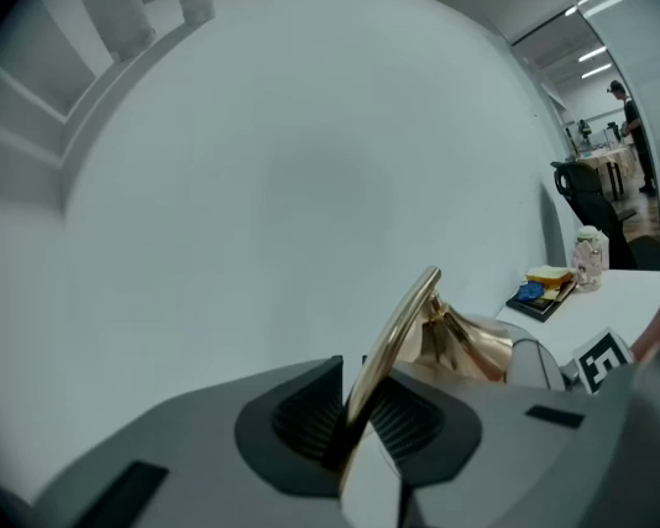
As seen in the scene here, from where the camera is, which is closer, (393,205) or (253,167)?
(253,167)

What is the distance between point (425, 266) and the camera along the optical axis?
15.29 inches

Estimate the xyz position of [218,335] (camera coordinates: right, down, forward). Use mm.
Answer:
(-202, 127, 302)

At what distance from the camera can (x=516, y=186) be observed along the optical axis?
0.487m

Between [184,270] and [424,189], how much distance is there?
0.516 meters

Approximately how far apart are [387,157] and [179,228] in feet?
1.413

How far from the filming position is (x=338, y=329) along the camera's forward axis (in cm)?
35.0

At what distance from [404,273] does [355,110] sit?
383 millimetres

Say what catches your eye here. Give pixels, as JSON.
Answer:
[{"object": "thin curved gold stem", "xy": [393, 340]}]

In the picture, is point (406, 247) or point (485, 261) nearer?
point (406, 247)

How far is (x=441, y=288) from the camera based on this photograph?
0.401 m

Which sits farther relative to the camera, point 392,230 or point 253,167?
point 392,230

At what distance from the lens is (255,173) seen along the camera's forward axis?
1.015ft

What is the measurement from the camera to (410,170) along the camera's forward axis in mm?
376

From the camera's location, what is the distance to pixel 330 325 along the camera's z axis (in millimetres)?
347

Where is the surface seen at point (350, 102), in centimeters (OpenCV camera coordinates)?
(3.6, -36.6, 34.1)

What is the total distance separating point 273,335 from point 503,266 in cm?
69.5

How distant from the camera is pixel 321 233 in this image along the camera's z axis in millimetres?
338
